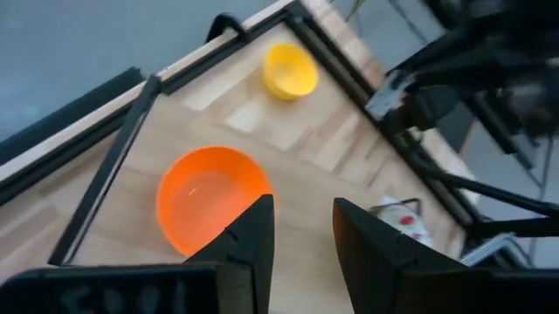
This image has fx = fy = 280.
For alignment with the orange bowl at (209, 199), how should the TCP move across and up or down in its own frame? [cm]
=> left 9.3 and down 9.5
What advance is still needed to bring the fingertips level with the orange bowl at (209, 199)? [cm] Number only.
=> 18.8
